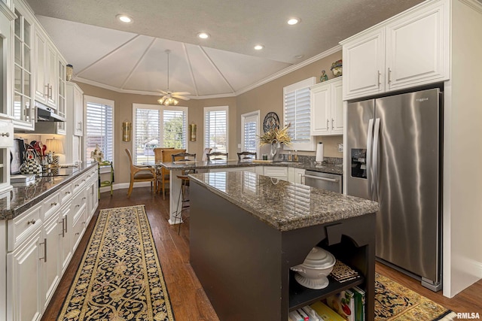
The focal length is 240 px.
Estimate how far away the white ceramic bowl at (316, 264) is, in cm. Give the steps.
Opposite edges: (302, 275), (328, 251)
Actual size ≈ 16.6 cm
Apparent size = √((328 − 302)² + (275 − 251)²) = 35 px
Depth = focal length × actual size / apparent size = 240 × 16.6 / 35 = 113.8 cm
